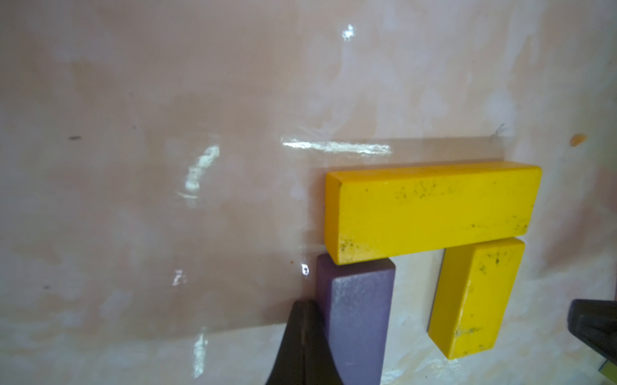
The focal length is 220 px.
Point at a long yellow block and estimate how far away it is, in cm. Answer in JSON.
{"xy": [480, 266], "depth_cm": 9.5}
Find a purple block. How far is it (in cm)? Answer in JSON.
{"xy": [354, 287], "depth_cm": 8.0}
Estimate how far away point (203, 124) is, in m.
0.069
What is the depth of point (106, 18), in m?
0.057
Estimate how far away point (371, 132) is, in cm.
8.2
